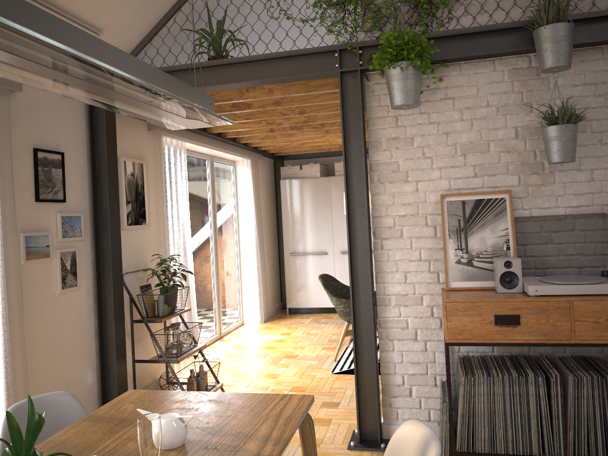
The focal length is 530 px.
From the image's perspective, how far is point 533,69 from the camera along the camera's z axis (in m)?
3.15

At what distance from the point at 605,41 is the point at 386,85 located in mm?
1255

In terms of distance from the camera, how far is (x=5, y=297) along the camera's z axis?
2901 millimetres

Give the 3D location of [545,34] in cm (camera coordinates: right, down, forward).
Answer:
(133, -94, 290)

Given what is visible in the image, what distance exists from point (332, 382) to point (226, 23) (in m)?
3.15

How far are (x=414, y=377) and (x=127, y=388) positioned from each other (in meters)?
2.05

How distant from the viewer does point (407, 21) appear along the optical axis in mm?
3309

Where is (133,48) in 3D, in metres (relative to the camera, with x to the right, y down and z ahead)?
(-1.21, -1.11, 3.73)

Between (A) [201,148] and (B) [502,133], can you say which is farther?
(A) [201,148]

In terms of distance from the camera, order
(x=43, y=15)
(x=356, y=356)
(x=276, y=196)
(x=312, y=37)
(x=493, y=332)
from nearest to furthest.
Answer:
(x=43, y=15), (x=493, y=332), (x=356, y=356), (x=312, y=37), (x=276, y=196)

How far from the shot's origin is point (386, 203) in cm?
335

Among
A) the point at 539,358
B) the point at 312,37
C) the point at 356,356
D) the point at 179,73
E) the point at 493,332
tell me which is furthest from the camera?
the point at 312,37

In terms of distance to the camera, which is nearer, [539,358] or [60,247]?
[539,358]

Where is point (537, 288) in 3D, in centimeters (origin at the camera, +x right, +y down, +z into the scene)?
(122, 43, 275)

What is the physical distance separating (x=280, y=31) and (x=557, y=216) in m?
3.16

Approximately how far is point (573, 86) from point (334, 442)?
2.62 m

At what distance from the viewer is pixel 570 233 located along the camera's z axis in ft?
10.1

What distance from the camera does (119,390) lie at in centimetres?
371

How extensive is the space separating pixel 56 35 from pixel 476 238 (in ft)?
8.44

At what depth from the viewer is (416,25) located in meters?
3.29

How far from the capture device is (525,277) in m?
3.08

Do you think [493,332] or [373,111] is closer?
[493,332]

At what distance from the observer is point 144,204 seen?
446 centimetres
